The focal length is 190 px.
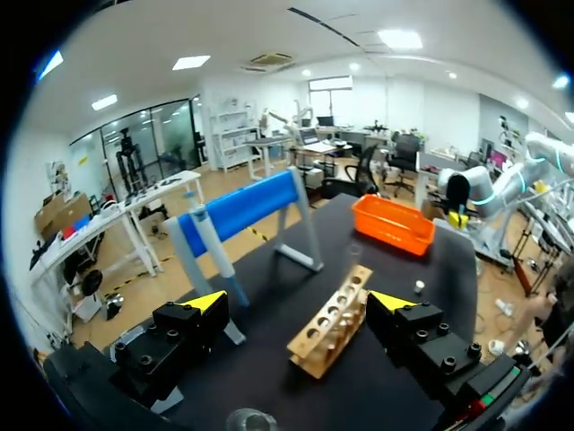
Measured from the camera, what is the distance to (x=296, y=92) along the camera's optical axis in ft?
17.157

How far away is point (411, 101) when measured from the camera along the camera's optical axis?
136.38 inches

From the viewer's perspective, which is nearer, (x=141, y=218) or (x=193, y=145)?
(x=141, y=218)

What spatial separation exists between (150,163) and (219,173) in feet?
7.759

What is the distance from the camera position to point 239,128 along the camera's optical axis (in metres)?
4.253

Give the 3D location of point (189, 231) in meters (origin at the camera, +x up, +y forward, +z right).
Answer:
(-0.010, 0.259, -0.163)

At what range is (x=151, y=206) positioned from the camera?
2.364 m

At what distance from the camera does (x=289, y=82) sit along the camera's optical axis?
4849mm

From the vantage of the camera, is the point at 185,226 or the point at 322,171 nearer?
the point at 185,226

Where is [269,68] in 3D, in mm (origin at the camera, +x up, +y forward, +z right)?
(3968, 3604, -688)

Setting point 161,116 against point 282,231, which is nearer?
point 282,231

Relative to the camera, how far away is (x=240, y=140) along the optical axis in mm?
4384

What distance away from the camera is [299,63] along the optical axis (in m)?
3.246

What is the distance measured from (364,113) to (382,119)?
57.9 centimetres

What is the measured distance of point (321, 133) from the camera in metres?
5.328

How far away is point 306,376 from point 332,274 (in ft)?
0.927

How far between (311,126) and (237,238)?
227.8 cm

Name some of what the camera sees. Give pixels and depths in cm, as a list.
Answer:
- rack [332,324]: 29.0 cm
- pipette [211,241]: 26.0 cm
